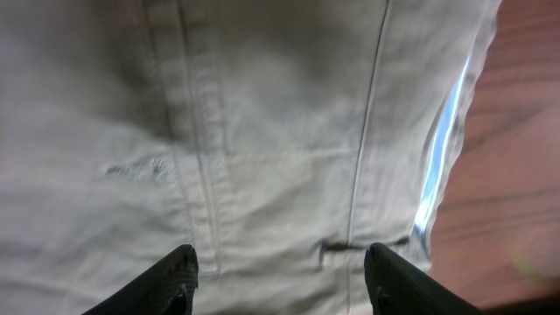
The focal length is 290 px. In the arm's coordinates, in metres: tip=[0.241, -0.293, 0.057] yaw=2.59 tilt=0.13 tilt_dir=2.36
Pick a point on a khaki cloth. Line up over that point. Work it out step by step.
Khaki cloth: pixel (262, 131)
Where the gripper would land: (265, 164)
Offset right in the image ~ -0.001 m
Offset up in the image ~ 0.019 m
Image right, in the arm's axes = (cos(yaw), sin(yaw)) = (cos(2.59), sin(2.59)) = (-0.852, 0.524)
Image up, in the arm's axes = (-sin(yaw), cos(yaw)) = (-0.524, -0.852)
Move = offset right * image right + offset up * image up = -0.001 * (-0.852, 0.524) + 0.019 * (-0.524, -0.852) = (-0.009, -0.017) m
New position = tip + move = (0.241, -0.293) + (-0.009, -0.017) = (0.232, -0.310) m
Length of the move = sqrt((-0.009)**2 + (-0.017)**2) = 0.019 m
Lined up before moving (within 0.02 m)? 0.019 < 0.02, so yes
